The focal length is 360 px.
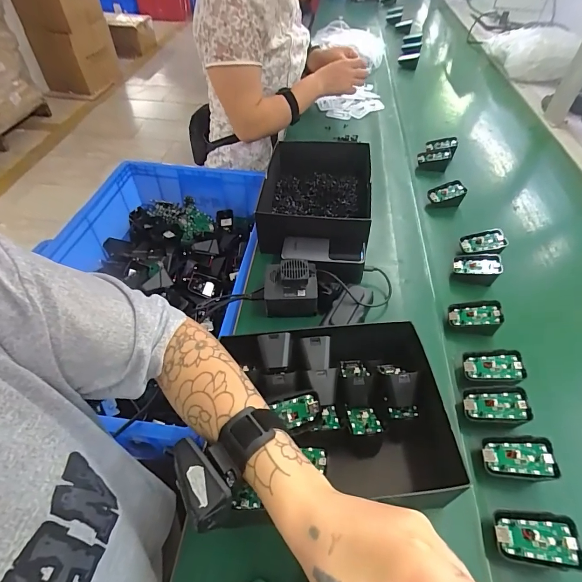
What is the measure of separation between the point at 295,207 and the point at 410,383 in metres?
0.432

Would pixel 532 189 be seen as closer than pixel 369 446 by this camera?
No

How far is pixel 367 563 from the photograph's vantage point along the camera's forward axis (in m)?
0.213

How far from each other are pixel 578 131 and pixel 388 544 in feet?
4.052

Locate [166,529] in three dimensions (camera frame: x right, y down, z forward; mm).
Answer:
(-144, 276, 415)

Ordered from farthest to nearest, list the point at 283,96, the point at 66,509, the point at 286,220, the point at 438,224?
1. the point at 283,96
2. the point at 438,224
3. the point at 286,220
4. the point at 66,509

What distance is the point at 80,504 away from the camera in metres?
0.235

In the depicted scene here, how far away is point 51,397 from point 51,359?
2.8 centimetres

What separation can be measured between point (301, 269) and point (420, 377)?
224mm

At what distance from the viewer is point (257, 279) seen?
2.219ft

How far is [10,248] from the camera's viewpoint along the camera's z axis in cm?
23.1

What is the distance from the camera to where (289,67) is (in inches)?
34.22

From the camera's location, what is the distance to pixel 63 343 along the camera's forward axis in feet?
0.858

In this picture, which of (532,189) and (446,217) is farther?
(532,189)

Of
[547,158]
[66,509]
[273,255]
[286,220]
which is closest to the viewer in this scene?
[66,509]

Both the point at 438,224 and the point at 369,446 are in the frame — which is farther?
the point at 438,224

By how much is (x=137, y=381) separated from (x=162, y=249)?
1.863 feet

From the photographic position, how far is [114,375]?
0.313 metres

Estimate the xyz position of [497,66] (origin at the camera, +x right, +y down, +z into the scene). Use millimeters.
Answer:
(760, -826, 1321)

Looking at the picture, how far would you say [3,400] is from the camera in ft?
0.683

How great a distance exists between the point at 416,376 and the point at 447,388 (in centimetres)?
12.3

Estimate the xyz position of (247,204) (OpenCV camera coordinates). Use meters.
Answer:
(-0.113, -0.225, 0.937)

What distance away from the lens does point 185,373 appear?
322mm
